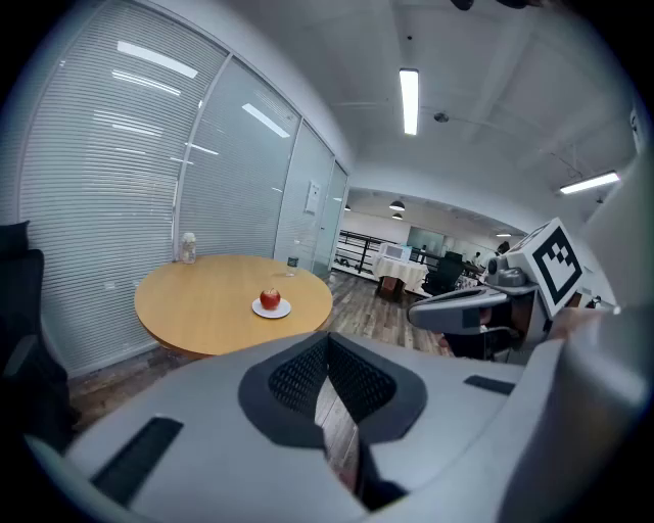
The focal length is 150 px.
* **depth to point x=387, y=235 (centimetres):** 462
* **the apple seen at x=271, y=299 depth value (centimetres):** 55
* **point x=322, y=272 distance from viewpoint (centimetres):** 333
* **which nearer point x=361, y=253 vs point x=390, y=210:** point x=361, y=253
